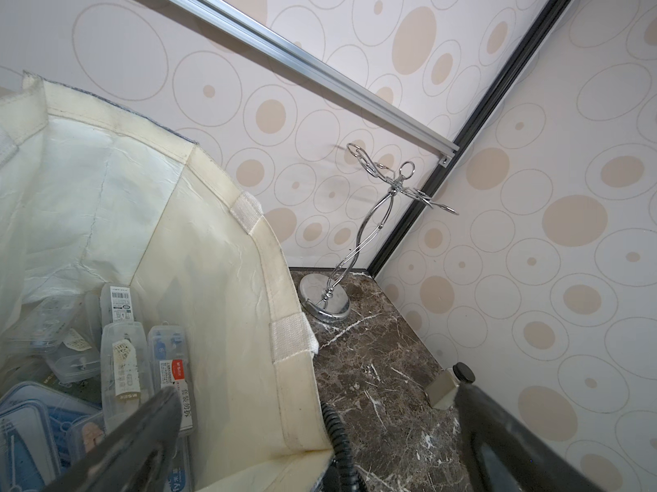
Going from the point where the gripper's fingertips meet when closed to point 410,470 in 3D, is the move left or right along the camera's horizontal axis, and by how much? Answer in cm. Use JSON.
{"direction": "right", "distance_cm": 14.1}

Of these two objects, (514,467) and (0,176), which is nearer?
(514,467)

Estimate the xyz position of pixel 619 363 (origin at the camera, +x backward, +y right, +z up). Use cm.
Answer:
(-55.6, 56.0, -21.3)

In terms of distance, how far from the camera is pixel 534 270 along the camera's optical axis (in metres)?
0.66

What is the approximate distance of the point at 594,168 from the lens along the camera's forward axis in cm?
59.9

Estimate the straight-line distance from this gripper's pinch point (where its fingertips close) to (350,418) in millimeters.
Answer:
456

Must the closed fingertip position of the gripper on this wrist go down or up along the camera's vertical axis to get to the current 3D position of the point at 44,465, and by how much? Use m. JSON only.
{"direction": "down", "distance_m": 0.135}

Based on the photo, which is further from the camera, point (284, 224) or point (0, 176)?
point (284, 224)

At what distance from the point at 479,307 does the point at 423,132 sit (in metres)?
0.45

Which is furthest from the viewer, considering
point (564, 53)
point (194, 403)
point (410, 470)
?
point (564, 53)

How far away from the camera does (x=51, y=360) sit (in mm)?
288

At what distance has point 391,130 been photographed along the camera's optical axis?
2.178 feet

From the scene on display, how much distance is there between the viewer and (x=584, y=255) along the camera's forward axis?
60.2 cm

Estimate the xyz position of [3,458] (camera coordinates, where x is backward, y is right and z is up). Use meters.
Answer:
(-0.225, -0.282, -0.173)

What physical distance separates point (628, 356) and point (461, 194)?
0.46m

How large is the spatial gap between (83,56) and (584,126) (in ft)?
2.96

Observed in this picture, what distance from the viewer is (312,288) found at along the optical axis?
2.258ft

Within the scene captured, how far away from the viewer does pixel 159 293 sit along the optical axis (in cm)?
39.3

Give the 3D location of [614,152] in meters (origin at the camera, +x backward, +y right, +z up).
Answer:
(-0.579, 0.573, 0.177)

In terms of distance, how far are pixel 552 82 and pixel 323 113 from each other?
1.802ft

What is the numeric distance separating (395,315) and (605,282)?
44.8 cm

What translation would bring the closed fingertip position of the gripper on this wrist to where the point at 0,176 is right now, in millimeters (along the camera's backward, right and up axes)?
(-103, -246, 100)

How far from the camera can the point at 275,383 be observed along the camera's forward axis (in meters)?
0.21

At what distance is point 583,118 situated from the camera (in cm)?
61.6

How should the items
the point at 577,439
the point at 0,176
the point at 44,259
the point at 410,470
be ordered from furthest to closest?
the point at 577,439, the point at 410,470, the point at 44,259, the point at 0,176

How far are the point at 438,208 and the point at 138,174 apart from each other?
0.77 m

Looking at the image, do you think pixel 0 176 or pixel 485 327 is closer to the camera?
pixel 0 176
